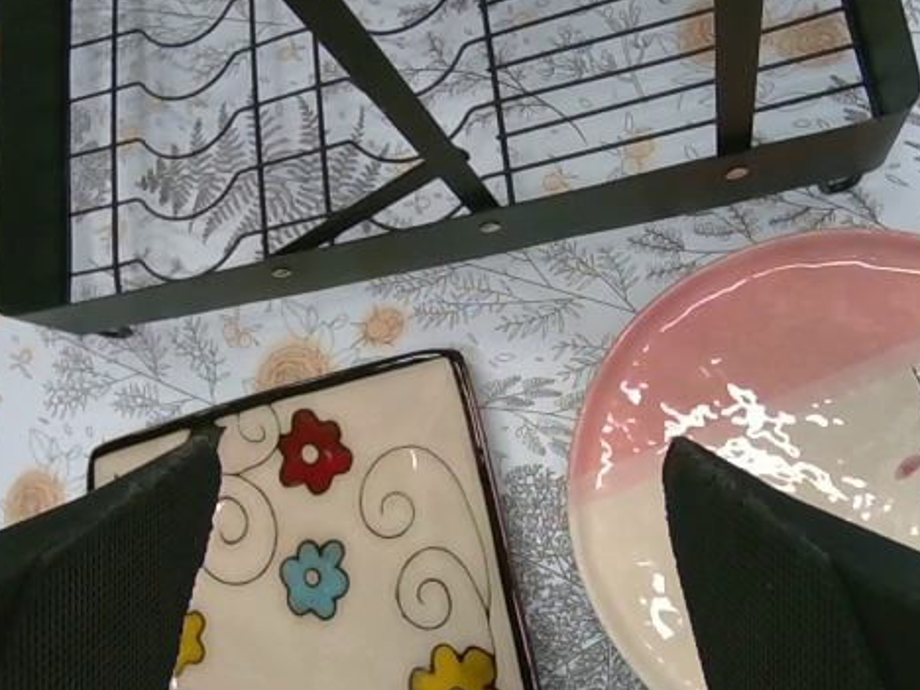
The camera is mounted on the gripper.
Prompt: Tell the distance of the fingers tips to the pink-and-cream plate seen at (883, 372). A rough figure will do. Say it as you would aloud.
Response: twenty-three centimetres

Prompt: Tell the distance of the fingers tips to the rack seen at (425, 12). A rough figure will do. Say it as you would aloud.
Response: thirty-two centimetres

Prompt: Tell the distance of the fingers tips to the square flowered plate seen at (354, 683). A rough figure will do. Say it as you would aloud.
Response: twenty-three centimetres

